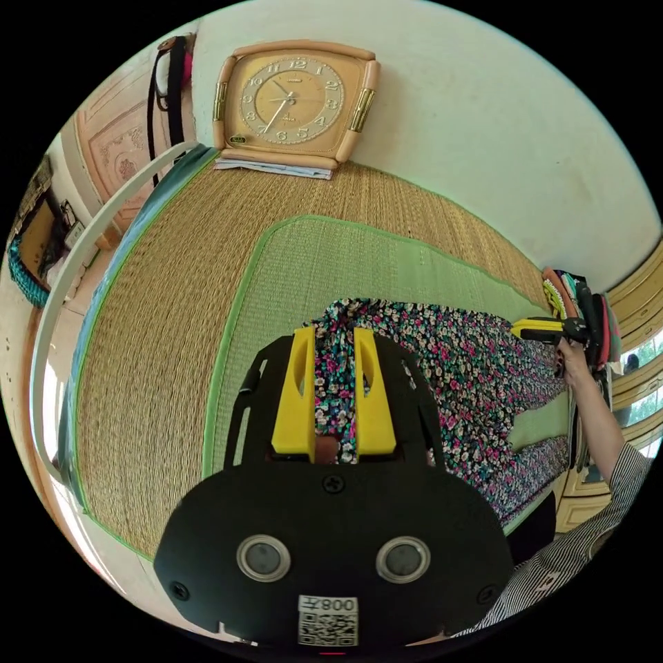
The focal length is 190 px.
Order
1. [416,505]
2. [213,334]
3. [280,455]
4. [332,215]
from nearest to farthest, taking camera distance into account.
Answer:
[416,505]
[280,455]
[213,334]
[332,215]

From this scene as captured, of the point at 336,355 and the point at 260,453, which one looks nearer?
the point at 260,453

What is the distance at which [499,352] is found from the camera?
0.349 m

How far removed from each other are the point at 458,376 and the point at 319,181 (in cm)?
55.3

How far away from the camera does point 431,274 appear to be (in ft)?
1.245

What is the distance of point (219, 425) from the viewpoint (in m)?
0.212

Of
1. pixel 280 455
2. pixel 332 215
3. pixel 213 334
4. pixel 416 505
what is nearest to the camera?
pixel 416 505

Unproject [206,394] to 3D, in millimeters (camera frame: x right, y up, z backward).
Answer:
(-170, -75, -221)

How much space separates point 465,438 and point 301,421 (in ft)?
1.087

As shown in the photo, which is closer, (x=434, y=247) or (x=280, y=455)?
(x=280, y=455)

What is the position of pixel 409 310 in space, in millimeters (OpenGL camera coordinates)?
(130, 48, -322)

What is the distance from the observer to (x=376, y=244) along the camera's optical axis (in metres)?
0.367

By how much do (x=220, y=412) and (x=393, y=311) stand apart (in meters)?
0.296

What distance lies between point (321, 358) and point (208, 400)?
6.45 inches

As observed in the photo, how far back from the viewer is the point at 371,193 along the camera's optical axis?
436mm

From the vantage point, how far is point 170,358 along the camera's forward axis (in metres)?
0.220

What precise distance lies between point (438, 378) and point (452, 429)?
89 mm

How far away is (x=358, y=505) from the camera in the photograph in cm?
4.2

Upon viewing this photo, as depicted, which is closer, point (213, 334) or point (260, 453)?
point (260, 453)

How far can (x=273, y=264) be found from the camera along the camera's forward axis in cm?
30.1

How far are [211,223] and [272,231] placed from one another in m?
0.133

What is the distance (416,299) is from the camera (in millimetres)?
346

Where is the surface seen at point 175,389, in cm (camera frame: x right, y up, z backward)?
(-22.0, -7.1, -21.0)
